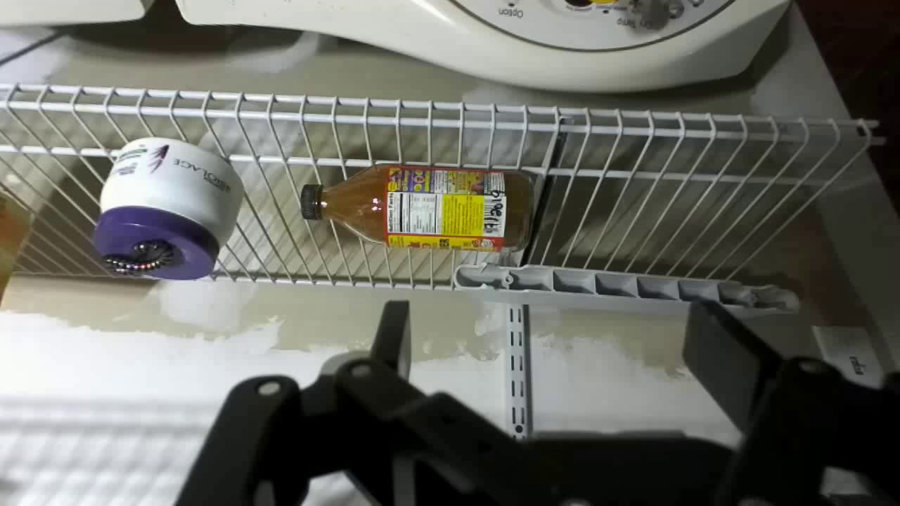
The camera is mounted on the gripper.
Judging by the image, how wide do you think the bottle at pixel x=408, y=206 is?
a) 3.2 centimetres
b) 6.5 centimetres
b)
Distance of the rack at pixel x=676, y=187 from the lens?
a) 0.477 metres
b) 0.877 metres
a)
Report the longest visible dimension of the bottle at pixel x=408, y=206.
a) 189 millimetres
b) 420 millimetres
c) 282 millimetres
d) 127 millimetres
a)
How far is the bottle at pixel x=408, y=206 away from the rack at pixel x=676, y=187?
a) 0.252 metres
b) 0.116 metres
a)
